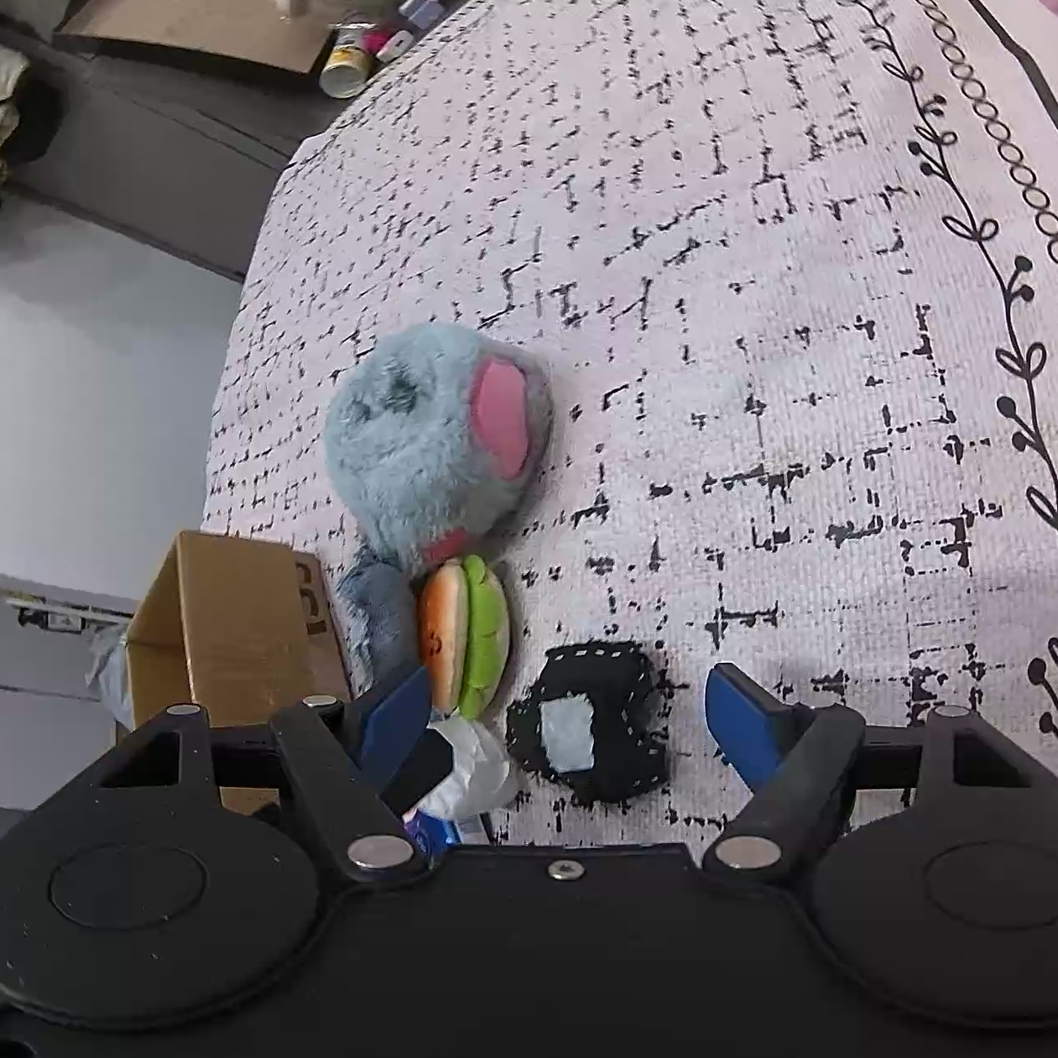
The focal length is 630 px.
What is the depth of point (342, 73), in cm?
61.2
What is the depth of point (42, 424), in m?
1.011
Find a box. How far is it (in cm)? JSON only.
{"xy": [233, 628], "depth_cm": 28.5}
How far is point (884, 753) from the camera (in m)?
0.078
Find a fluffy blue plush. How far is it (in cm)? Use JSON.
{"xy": [424, 487], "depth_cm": 21.2}
